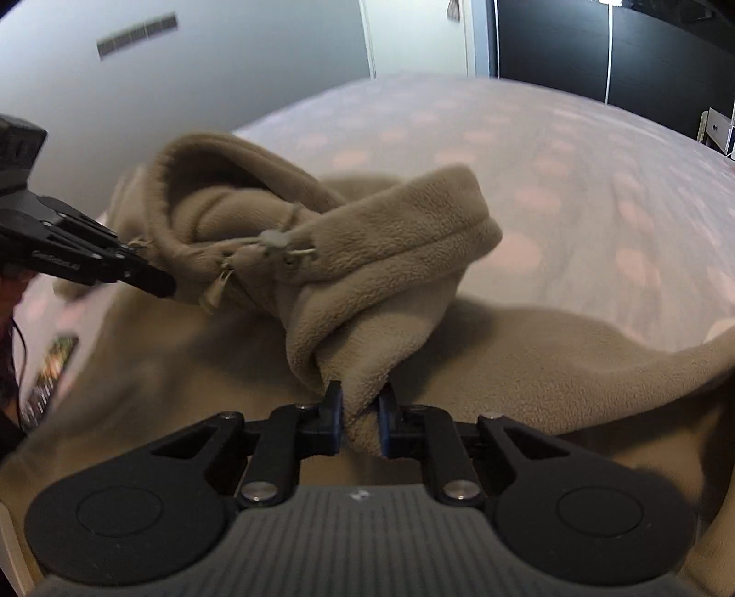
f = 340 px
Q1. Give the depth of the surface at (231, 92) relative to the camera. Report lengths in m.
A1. about 1.500 m

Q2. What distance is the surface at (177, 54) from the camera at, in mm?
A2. about 1145 mm

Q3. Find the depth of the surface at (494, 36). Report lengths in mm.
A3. about 1586 mm

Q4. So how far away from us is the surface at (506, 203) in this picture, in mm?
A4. about 447 mm

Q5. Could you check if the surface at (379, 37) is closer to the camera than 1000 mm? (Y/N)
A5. N

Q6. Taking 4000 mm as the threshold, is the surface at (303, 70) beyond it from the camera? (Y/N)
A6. N

